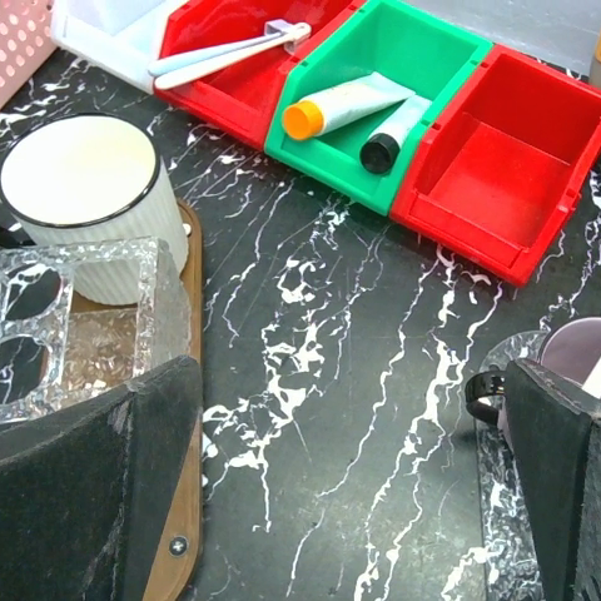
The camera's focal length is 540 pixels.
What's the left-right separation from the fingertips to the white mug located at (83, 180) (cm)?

left 15.7 centimetres

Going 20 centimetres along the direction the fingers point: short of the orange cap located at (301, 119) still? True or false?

true

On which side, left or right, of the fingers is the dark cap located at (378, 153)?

right

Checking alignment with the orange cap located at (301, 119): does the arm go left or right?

left

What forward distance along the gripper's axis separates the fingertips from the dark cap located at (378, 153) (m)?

0.273 metres

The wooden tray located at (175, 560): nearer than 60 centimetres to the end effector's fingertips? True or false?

true

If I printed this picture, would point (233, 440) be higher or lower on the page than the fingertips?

lower

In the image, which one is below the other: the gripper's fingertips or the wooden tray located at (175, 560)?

the wooden tray located at (175, 560)

